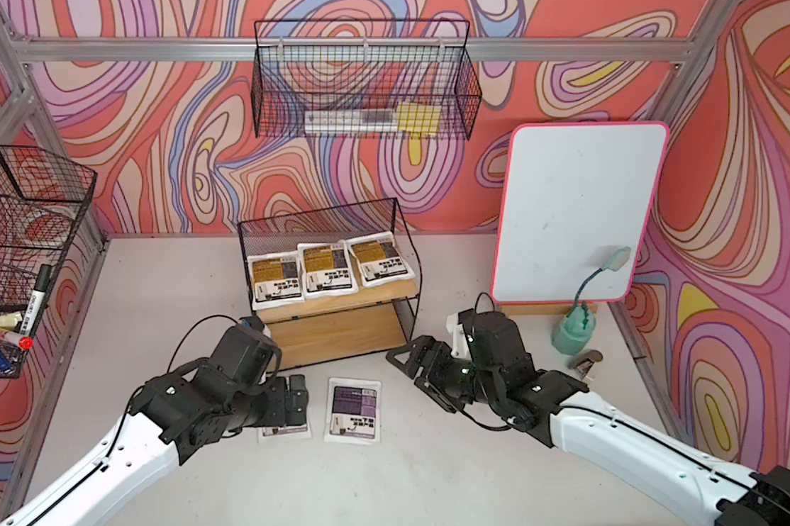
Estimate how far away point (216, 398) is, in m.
0.572
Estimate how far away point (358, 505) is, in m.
0.847
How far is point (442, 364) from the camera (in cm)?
75.0
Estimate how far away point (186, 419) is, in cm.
51.2
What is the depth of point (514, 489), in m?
0.861
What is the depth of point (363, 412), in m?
0.933
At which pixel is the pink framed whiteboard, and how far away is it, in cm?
(564, 208), 96.3 cm
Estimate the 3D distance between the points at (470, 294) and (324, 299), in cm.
38.5
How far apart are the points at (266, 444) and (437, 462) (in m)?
0.298
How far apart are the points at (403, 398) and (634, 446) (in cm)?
47.5
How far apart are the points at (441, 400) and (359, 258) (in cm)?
29.9
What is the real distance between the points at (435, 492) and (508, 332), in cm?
36.0
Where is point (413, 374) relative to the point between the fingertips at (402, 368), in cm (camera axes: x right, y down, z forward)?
0.2, -0.6, -9.0
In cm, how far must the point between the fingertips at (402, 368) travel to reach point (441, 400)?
9.5
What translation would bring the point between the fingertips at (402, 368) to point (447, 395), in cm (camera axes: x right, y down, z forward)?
5.1, 2.3, -9.0
